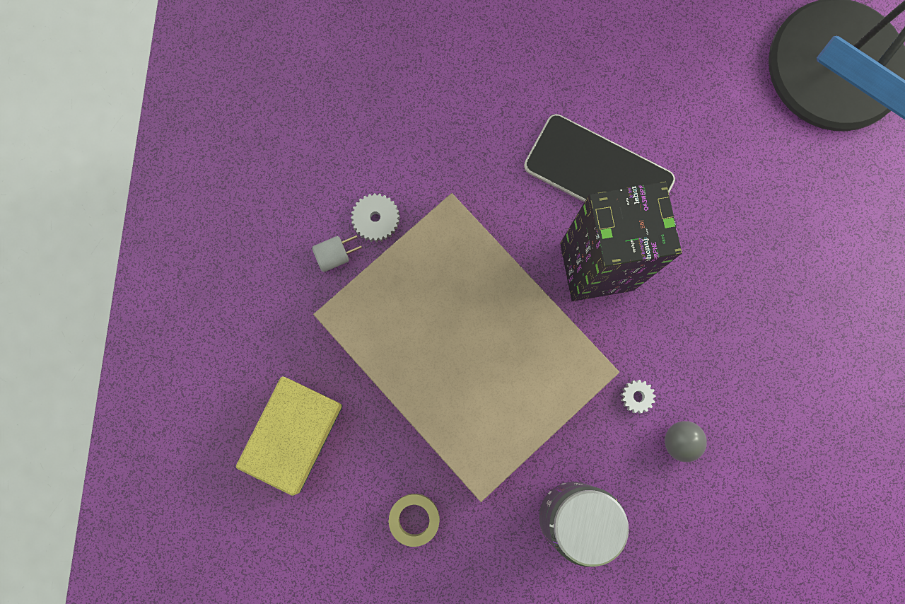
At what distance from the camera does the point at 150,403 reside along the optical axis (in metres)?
0.923

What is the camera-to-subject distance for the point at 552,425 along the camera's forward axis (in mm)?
882

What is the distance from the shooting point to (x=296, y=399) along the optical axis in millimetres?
889

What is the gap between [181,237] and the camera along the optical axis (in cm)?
95.2

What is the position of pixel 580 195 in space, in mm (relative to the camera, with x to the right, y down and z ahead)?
(142, -118, 955)

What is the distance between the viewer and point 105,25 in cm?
192.0

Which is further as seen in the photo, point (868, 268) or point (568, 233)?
point (868, 268)

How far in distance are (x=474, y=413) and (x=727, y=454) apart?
279 mm

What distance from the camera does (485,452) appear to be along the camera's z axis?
2.878 ft

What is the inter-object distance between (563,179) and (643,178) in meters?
0.088

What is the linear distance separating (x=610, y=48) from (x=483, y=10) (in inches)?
6.04

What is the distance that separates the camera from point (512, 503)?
0.910m

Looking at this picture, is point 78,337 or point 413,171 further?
point 78,337

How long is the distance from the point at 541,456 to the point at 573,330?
14.0cm

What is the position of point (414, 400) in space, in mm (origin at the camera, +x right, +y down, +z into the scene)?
(-39, 101, 885)

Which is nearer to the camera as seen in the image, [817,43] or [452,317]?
[452,317]

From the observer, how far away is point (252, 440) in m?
0.882
